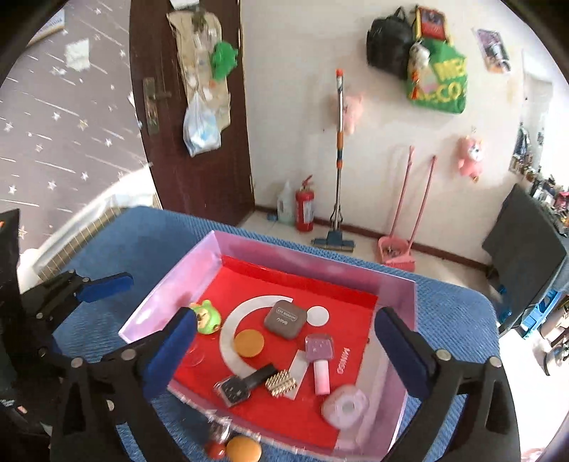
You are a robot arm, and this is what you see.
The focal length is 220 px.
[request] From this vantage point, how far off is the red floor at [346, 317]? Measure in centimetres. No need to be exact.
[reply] 28 centimetres from the camera.
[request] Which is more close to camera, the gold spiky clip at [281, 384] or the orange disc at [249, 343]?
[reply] The gold spiky clip.
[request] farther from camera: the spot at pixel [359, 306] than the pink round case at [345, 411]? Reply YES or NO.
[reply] YES.
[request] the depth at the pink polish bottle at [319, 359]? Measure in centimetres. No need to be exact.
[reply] I'd estimate 23 centimetres.
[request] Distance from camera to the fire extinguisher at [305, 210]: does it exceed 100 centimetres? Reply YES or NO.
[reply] YES.
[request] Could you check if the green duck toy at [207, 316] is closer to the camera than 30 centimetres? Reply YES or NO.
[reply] YES.
